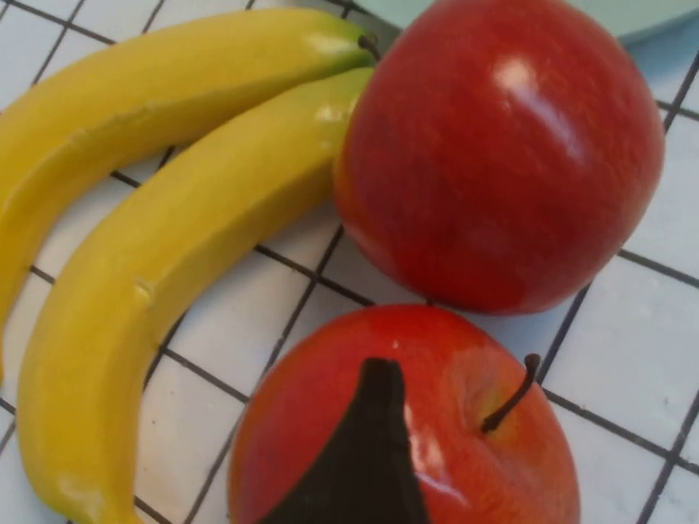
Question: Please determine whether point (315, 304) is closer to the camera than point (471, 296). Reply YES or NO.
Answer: NO

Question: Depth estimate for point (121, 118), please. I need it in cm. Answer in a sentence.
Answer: Looking through the camera, point (121, 118) is about 23.1 cm away.

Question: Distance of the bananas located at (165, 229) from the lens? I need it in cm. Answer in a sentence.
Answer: The z-distance from the camera to the bananas located at (165, 229) is 21.1 cm.

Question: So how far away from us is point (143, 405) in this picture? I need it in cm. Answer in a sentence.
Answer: From where the picture was taken, point (143, 405) is about 23.5 cm away.

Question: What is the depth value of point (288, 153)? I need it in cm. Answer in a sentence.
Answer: Judging by eye, point (288, 153) is 20.9 cm from the camera.

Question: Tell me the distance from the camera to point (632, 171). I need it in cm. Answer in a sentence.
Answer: The depth at point (632, 171) is 14.7 cm.

